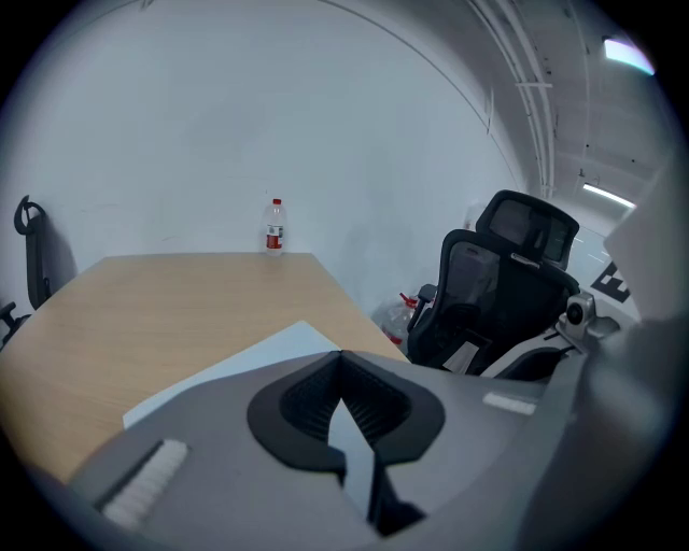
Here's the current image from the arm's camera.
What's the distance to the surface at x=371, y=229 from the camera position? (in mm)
Maybe 857 mm.
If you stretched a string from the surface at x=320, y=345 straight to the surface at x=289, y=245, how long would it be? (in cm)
Around 52.8 cm, point to point.
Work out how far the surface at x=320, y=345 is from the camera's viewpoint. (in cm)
Around 27.6 cm.
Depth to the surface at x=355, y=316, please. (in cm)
37.5 cm.
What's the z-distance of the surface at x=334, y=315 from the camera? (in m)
I'd say 0.366 m.
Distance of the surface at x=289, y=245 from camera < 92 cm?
Yes.
